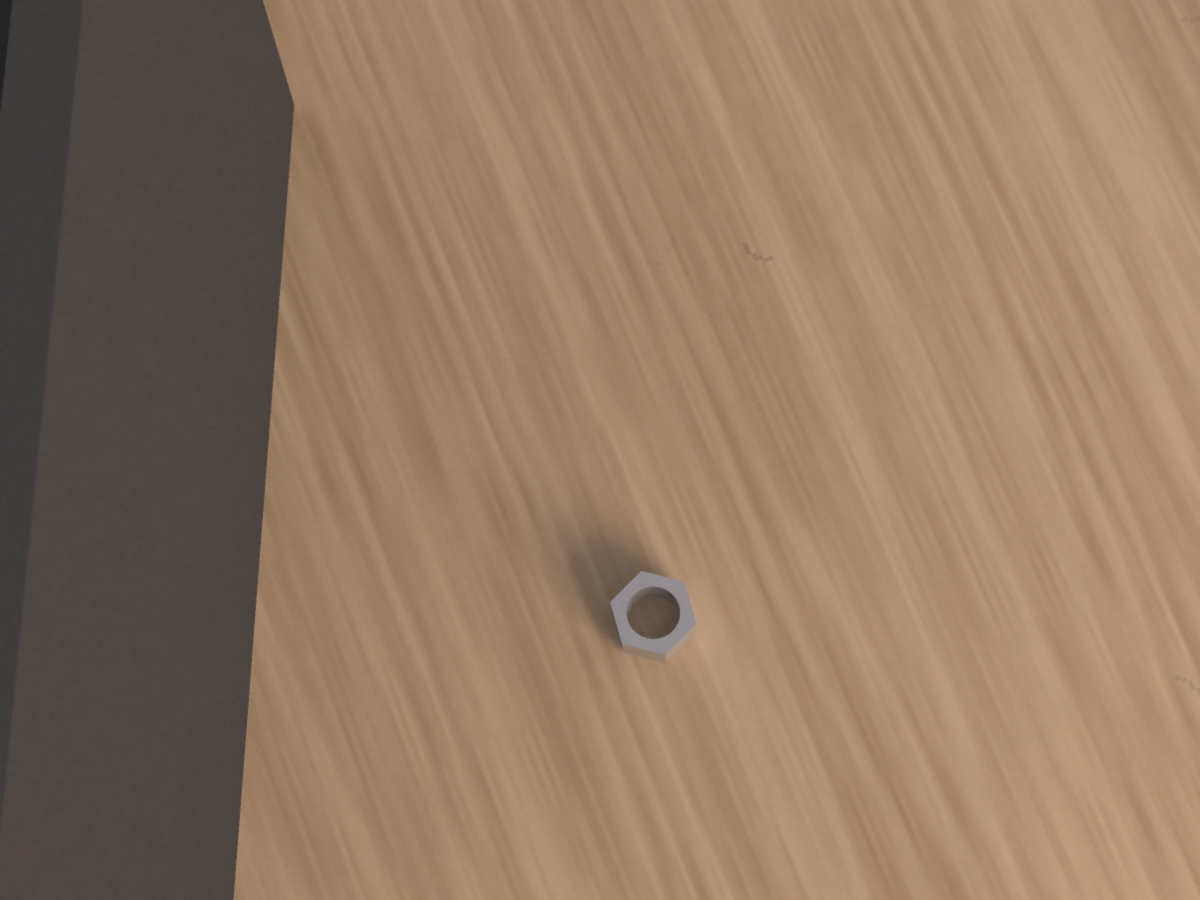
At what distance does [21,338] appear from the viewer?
0.323 m

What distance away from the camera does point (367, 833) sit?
478 mm

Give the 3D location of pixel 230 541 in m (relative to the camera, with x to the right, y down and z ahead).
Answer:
(-0.059, 0.014, 0.459)

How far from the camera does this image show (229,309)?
0.450 meters

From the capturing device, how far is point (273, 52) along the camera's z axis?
0.487 metres

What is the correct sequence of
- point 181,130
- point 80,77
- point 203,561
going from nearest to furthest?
point 80,77, point 181,130, point 203,561

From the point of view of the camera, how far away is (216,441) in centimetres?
44.2

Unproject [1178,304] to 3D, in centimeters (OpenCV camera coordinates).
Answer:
(10.0, -2.5, 50.1)

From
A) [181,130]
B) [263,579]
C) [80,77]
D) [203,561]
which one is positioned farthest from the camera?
[263,579]

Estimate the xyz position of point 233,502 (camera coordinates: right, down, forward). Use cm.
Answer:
(-5.8, 0.8, 46.1)

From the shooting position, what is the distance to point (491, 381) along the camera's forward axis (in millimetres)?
500

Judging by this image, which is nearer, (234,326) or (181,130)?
(181,130)

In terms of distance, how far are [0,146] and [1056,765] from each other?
225mm

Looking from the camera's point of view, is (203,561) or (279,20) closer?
(203,561)

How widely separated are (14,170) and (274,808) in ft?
0.578

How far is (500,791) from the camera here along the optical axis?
480mm

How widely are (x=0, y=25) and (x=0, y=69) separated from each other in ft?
0.060

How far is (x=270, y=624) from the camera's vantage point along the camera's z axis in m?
0.488

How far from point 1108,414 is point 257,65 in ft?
0.510

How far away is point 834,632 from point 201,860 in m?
0.114

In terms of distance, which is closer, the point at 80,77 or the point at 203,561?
the point at 80,77

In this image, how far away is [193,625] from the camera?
0.426m

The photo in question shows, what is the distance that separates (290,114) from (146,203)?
135mm
